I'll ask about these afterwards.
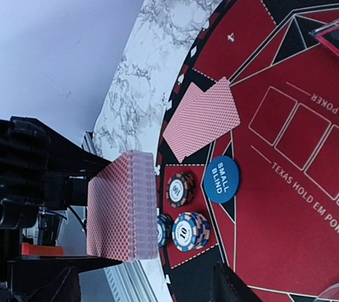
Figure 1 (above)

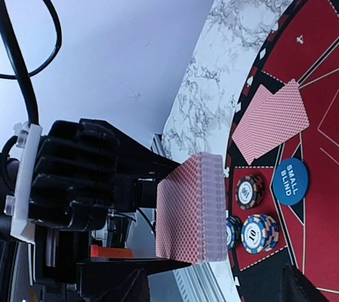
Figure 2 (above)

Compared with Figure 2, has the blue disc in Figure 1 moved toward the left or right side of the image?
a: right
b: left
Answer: b
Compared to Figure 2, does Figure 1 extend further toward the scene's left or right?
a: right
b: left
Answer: a
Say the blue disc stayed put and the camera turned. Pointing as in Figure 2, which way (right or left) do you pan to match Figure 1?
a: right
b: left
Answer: a
